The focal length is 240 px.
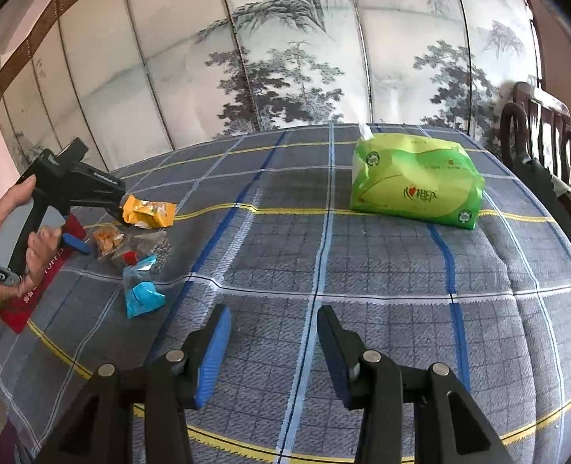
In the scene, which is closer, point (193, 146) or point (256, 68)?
point (193, 146)

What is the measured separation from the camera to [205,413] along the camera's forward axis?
105 millimetres

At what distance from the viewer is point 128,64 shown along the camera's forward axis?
2.530ft

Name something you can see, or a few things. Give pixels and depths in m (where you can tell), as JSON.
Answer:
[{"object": "red label", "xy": [130, 258], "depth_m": 0.199}, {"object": "green tissue pack", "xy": [418, 180], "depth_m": 0.186}, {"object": "clear bag", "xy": [110, 240]}, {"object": "blue packet", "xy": [143, 295], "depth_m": 0.171}, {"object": "orange packet", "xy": [149, 213], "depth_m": 0.263}]

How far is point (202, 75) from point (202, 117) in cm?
21.0

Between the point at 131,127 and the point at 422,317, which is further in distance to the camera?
the point at 131,127

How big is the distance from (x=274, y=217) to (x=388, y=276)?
0.427 feet

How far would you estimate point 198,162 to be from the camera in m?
0.451

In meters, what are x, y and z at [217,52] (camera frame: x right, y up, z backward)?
(-0.263, 0.742, -0.749)

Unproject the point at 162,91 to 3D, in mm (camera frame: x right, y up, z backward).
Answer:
(-573, 684, -893)

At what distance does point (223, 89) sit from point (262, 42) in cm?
26.5

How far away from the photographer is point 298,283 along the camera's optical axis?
0.174 meters

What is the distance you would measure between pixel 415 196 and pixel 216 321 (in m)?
0.186

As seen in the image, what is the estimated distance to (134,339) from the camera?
0.492 feet

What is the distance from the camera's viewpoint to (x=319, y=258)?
0.623ft

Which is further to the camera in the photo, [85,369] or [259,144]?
[259,144]

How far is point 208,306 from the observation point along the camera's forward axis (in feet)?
0.545

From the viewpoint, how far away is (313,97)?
877 millimetres
